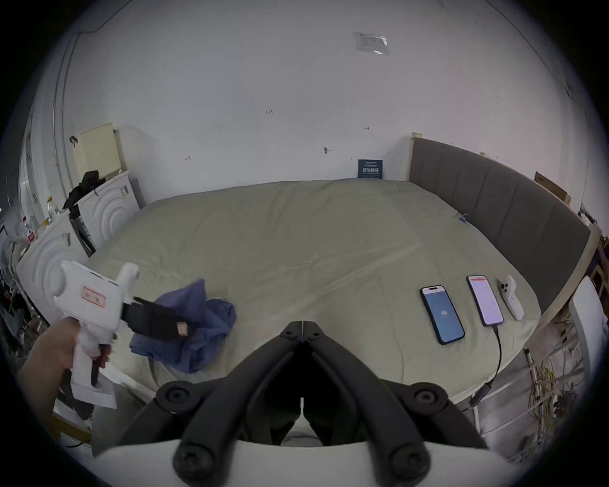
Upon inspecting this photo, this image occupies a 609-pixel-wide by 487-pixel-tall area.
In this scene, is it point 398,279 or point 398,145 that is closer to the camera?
point 398,279

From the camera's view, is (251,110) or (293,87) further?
(251,110)

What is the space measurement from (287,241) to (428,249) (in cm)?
43.9

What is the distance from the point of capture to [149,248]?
0.560 m

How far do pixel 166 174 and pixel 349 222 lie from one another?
1.415 m

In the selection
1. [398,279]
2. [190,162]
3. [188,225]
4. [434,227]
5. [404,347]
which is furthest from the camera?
[190,162]

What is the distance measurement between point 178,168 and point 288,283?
4.277 feet

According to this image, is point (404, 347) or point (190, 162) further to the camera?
point (190, 162)

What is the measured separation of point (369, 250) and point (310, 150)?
854 mm

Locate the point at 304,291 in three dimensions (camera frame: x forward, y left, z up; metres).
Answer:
(0.396, 0.001, -0.108)

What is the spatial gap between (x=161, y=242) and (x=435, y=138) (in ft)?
5.820

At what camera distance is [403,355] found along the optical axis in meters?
0.255

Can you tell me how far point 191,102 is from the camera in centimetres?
80.2

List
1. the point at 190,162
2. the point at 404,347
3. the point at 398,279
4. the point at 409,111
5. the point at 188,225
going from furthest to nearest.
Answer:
the point at 190,162, the point at 409,111, the point at 188,225, the point at 398,279, the point at 404,347

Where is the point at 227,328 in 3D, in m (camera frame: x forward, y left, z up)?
(0.304, 0.150, -0.165)

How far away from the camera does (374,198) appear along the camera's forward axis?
78.2 centimetres

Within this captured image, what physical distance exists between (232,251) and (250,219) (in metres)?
0.204

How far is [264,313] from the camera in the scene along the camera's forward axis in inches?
13.87

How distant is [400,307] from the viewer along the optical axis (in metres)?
0.339

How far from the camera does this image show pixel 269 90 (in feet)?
2.693

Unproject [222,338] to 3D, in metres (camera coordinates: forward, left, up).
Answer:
(0.300, 0.162, -0.186)

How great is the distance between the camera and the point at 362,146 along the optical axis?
3.398 feet

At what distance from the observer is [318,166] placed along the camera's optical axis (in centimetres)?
112.1
